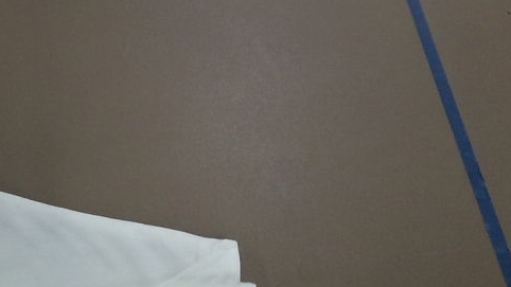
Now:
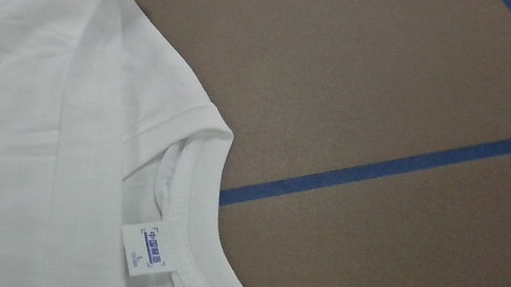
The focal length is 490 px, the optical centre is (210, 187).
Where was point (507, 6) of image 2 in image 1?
[472, 188]
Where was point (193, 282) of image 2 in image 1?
out of view
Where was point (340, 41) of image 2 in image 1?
[278, 223]
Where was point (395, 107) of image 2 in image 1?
out of view
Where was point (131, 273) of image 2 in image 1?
out of view
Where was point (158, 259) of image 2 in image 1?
out of view
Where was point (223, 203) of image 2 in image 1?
out of view
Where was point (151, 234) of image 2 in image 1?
out of view
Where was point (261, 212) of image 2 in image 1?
out of view
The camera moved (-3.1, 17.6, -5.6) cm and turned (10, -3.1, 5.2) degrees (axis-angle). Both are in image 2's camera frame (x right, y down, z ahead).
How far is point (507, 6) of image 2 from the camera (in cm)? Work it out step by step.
In image 1: (472, 188)
Lens distortion: small
Corrected for the turn = (472, 188) rotated by (-10, 3.1, -5.2) degrees = (513, 249)
Parallax in y = 249 - 6 = 243 px
Pixels from centre = 249 - 187 = 62 px
Depth = (focal length · move down - pixels from centre · move ahead) / parallax = (490 · 17.6 - 62 · (-5.6)) / 243 = (8624 - (-347.2)) / 243 = 8971.2 / 243 = 36.9 cm
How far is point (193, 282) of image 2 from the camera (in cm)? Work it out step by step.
In image 1: out of view, so can't triangulate
Depth ≈ 25.0 cm
